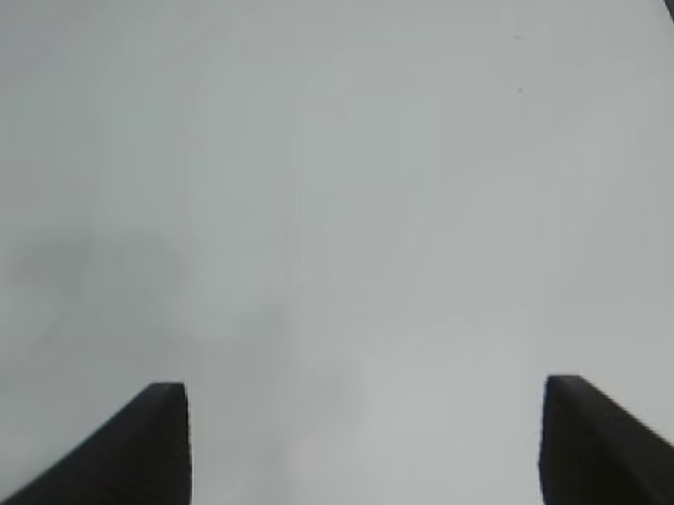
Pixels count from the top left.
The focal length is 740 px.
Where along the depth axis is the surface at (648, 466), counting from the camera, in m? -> about 0.089 meters
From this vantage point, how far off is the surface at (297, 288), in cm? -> about 41.0 centimeters
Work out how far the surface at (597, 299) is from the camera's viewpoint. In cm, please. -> about 39.2 centimeters
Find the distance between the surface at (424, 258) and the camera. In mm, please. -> about 416 millimeters
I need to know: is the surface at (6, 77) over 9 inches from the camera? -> yes
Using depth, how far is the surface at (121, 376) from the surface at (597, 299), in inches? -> about 9.8 inches
